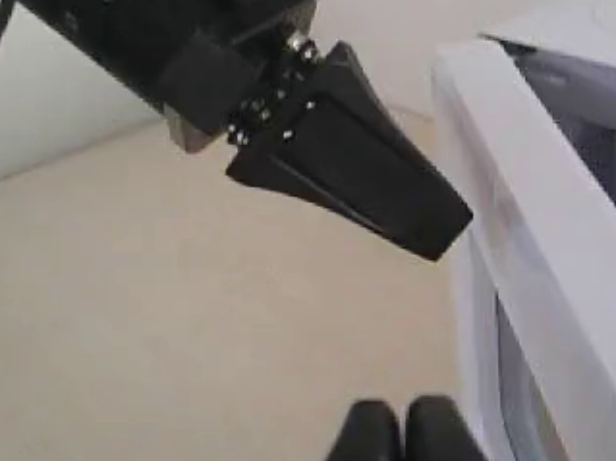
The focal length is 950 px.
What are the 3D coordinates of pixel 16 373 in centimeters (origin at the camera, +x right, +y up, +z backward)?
(-19.5, -9.6, -67.0)

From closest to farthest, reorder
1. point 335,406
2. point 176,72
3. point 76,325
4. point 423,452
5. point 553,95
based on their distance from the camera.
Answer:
point 423,452, point 176,72, point 553,95, point 335,406, point 76,325

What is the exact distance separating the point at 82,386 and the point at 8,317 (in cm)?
12.2

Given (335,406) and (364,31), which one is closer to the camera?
(335,406)

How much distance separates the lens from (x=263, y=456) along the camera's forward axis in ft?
1.84

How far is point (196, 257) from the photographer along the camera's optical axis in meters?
0.78

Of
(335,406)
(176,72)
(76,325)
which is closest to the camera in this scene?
(176,72)

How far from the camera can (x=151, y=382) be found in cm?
64.0

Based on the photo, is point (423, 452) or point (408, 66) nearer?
point (423, 452)

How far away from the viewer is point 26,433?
61.3 centimetres

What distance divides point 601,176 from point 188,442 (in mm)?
288

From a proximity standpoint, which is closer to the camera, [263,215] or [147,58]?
[147,58]

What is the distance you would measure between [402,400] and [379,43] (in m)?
0.47

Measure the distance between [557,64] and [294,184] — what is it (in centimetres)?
12.5

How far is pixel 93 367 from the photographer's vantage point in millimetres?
664

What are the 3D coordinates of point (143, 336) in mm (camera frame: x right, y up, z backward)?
(-114, -75, -688)

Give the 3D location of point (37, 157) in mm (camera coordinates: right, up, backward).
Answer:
(-268, 74, -985)

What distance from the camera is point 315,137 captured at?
1.127 feet

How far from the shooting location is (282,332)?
0.67 meters

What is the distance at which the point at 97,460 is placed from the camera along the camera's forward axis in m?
0.58

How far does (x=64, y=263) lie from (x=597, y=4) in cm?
50.9

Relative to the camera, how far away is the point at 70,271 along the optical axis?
785 mm

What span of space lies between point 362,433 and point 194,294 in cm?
62.9
